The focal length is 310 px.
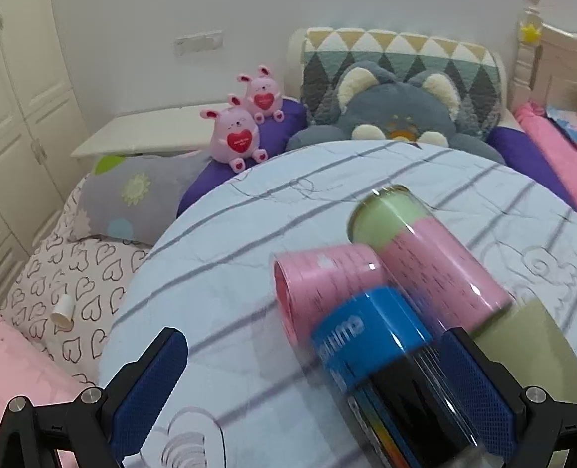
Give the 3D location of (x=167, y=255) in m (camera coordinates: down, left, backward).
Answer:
(0.020, 0.120, -0.287)

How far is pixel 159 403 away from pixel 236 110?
620 millimetres

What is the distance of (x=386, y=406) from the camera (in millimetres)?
127

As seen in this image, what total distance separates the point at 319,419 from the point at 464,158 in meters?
0.374

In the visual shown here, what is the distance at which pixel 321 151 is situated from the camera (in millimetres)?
393

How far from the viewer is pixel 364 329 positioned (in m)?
0.153

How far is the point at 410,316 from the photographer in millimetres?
158

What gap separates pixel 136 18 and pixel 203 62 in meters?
0.431

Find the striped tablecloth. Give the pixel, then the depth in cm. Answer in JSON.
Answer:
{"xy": [238, 234], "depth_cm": 29.9}

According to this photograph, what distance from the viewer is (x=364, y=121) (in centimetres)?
78.6

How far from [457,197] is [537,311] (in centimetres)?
20.8

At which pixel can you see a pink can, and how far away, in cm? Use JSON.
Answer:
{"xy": [323, 283], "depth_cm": 17.9}

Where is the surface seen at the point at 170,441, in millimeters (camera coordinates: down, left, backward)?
(137, 82, -160)

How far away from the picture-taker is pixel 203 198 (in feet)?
1.157

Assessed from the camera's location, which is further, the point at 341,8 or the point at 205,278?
the point at 341,8

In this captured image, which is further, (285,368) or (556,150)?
(556,150)

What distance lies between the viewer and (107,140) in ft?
3.902

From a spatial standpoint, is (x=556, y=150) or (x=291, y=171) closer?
(x=291, y=171)

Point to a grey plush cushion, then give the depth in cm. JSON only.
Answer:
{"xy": [393, 114], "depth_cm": 75.7}

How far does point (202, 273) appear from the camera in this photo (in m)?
0.266
